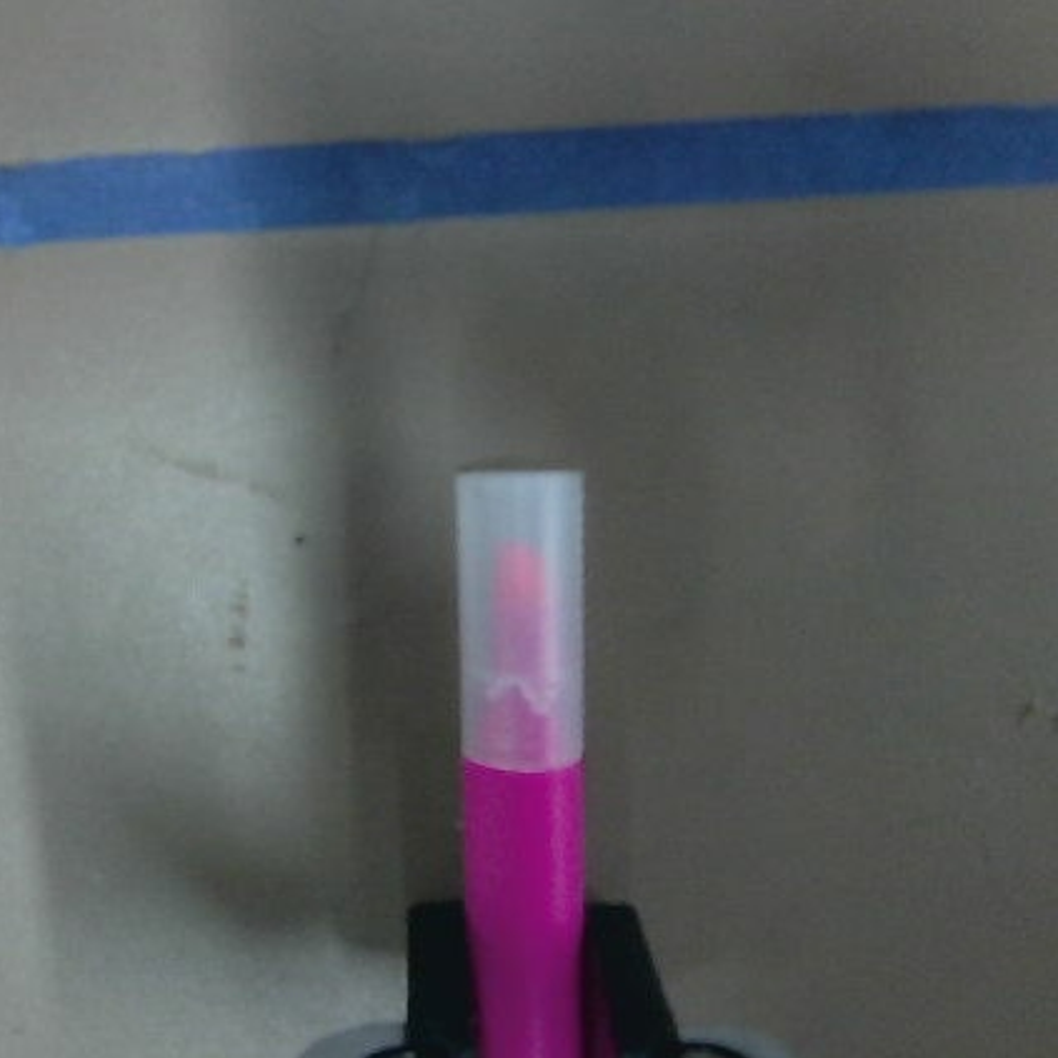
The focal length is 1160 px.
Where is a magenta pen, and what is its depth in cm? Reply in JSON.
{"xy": [516, 513], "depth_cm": 13.6}
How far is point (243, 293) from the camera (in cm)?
14.7
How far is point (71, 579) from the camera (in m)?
0.150
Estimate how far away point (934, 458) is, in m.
0.152
